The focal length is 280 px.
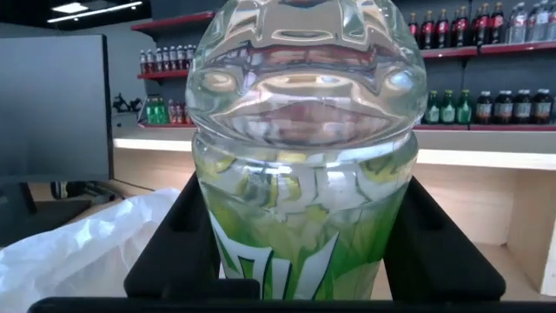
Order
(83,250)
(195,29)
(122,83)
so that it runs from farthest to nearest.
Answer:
1. (122,83)
2. (195,29)
3. (83,250)

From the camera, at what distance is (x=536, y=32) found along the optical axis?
1.335 m

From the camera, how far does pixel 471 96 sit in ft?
5.802

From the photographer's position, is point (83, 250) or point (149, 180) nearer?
point (83, 250)

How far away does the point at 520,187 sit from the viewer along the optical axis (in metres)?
0.422

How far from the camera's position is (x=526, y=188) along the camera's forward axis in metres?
0.419

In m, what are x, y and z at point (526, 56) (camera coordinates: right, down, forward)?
(1.427, -0.560, 1.610)

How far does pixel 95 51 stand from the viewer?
559 millimetres

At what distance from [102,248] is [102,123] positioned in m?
0.357

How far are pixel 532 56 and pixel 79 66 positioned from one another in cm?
215.0

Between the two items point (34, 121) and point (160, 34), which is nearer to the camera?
point (34, 121)

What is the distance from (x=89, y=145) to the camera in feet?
1.877

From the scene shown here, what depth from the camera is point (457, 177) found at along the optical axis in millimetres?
453

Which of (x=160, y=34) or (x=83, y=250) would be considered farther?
(x=160, y=34)

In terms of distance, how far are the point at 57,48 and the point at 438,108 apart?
6.051 ft

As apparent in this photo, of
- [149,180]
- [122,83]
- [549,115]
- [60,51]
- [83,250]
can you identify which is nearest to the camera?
[83,250]

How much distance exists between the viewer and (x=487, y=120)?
1566 millimetres

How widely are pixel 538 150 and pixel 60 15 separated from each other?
17.418 feet

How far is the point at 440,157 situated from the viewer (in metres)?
0.390

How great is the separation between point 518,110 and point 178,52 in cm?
203.4

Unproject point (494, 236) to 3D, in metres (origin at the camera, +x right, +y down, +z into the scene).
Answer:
(0.356, 0.132, 0.458)

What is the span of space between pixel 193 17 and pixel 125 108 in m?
2.131

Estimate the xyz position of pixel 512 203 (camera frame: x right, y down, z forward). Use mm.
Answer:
(366, 74, 435)
